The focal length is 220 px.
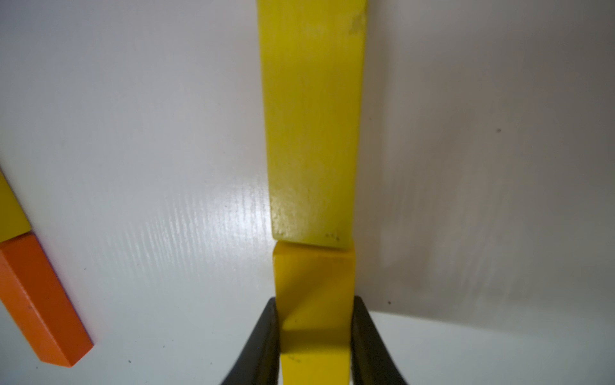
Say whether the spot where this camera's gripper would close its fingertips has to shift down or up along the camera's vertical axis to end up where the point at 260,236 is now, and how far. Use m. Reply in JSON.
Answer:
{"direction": "up", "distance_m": 0.030}

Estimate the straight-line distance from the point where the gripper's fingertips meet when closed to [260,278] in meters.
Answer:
0.031

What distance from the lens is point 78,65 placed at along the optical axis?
0.279 feet

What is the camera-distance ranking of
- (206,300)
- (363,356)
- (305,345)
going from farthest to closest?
(206,300) → (305,345) → (363,356)

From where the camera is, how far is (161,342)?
0.452 feet

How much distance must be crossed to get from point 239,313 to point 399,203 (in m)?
0.100

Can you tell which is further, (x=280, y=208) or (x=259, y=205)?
(x=259, y=205)

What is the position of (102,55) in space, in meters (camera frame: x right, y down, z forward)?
(-0.080, -0.047, 0.082)

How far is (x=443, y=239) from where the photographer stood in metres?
0.088

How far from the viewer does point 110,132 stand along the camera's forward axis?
0.305 ft

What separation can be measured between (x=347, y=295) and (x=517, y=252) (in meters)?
0.069

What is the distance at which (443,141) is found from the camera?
7.6 centimetres

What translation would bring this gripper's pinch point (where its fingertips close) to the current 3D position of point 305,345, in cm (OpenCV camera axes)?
(-0.3, 1.0, -0.6)

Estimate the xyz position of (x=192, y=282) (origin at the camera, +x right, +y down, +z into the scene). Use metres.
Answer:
(-0.064, 0.047, 0.116)

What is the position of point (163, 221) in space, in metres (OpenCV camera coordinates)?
(-0.072, 0.015, 0.105)

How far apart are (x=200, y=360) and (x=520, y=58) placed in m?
0.206

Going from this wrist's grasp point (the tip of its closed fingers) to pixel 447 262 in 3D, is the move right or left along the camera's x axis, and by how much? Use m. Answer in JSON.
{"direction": "right", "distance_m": 0.057}

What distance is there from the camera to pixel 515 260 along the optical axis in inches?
3.38

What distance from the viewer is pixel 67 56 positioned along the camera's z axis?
85 mm

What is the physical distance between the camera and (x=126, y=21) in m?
0.077

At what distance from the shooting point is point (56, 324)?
13.5 centimetres

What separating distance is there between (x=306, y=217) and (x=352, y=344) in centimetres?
5.0

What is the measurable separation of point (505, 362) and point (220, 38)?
7.05 inches

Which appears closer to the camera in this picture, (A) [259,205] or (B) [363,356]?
(B) [363,356]

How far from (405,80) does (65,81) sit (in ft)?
0.439

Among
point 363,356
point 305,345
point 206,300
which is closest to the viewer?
point 363,356
